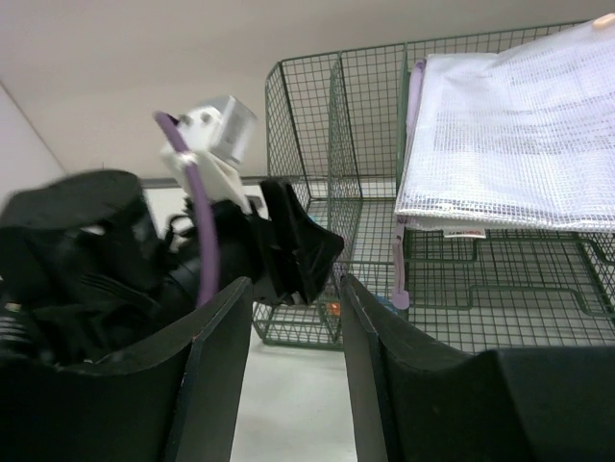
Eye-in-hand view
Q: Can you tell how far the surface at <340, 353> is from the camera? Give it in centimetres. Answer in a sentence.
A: From the lens, the surface at <340, 353> is about 44.2 cm away.
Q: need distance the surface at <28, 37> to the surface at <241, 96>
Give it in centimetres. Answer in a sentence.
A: The direct distance between the surface at <28, 37> and the surface at <241, 96> works out to 42.9 cm.
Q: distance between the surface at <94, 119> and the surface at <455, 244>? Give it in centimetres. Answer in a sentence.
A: The surface at <455, 244> lies at a distance from the surface at <94, 119> of about 77.3 cm.
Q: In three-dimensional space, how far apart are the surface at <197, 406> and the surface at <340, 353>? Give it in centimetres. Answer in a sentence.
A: From the surface at <197, 406> to the surface at <340, 353> it is 38.7 cm.
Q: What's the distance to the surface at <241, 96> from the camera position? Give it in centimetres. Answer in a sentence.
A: The z-distance from the camera to the surface at <241, 96> is 70.7 cm.
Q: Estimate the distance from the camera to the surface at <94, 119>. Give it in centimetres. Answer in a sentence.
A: The camera is separated from the surface at <94, 119> by 81.6 cm.
